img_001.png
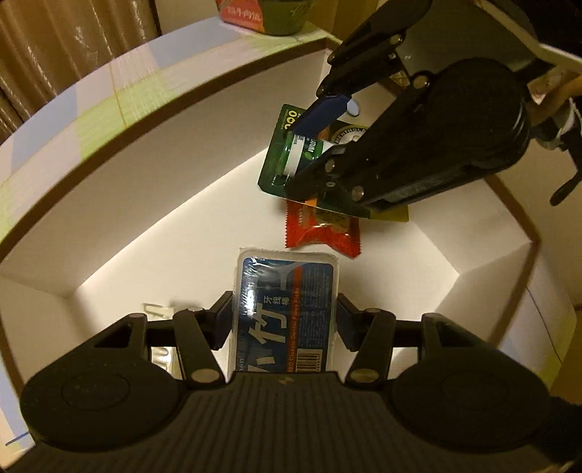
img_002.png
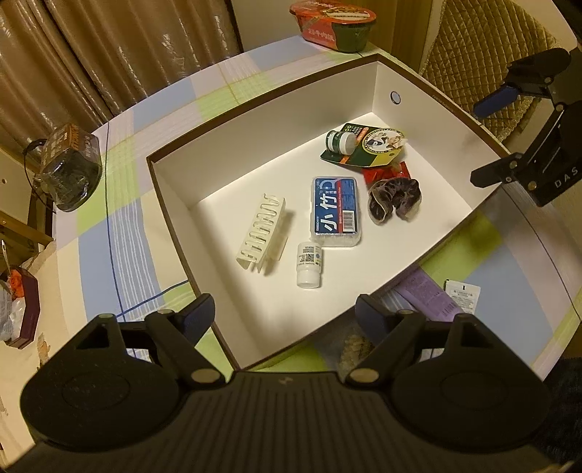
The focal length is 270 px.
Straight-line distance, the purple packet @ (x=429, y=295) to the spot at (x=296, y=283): 146 millimetres.
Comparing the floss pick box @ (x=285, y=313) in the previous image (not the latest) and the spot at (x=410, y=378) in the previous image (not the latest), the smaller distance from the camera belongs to the spot at (x=410, y=378) in the previous image (not the latest).
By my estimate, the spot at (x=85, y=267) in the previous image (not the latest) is 199 millimetres from the camera.
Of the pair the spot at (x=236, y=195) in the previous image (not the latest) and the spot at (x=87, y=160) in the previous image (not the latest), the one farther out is the spot at (x=236, y=195) in the previous image (not the latest).
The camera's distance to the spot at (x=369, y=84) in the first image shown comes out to 142 millimetres.
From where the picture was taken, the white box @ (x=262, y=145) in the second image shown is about 350 millimetres away.
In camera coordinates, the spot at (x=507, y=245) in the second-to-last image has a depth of 165 millimetres.
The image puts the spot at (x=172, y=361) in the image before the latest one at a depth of 161 millimetres.
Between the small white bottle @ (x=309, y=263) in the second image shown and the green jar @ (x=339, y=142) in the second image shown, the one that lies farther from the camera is the green jar.
